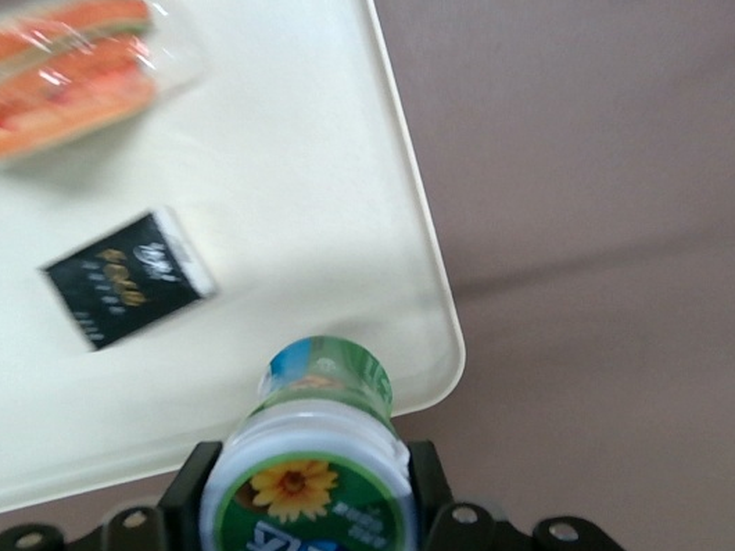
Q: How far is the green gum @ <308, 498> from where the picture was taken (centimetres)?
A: 12.3
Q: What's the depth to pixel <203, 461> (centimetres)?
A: 13.1
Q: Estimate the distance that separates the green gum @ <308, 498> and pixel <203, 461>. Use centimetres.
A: 2.9
